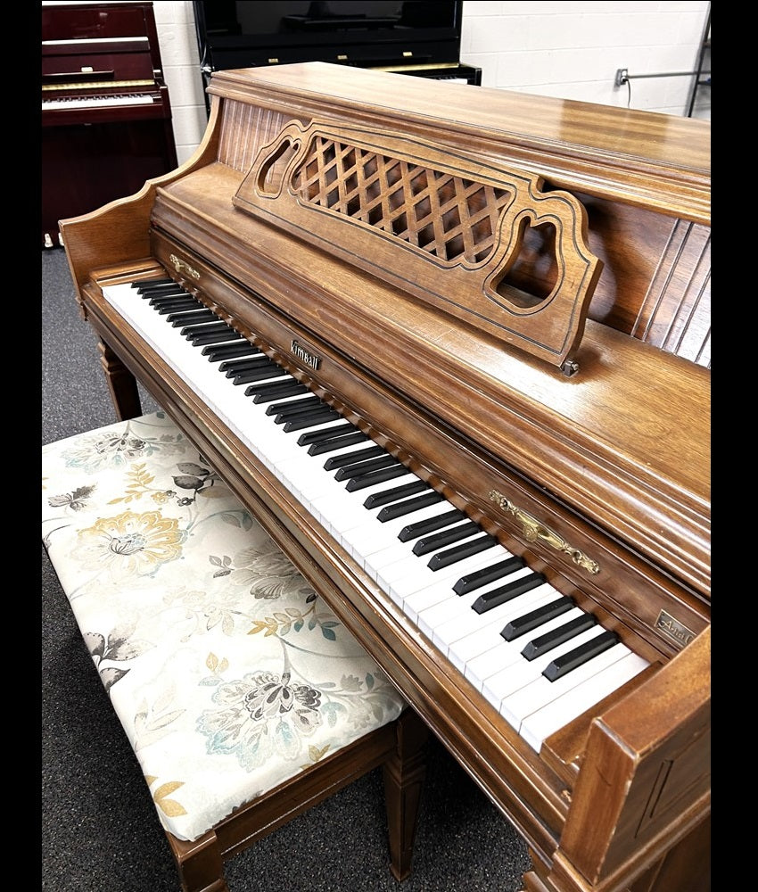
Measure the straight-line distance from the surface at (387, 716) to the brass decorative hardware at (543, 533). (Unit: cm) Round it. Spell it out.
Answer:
thirty-four centimetres
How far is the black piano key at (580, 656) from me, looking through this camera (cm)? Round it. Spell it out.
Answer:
one hundred five centimetres
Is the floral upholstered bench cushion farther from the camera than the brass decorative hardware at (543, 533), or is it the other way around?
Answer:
the floral upholstered bench cushion
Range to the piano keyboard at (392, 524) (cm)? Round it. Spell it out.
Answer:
one hundred twenty-five centimetres
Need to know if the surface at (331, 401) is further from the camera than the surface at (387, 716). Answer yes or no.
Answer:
yes
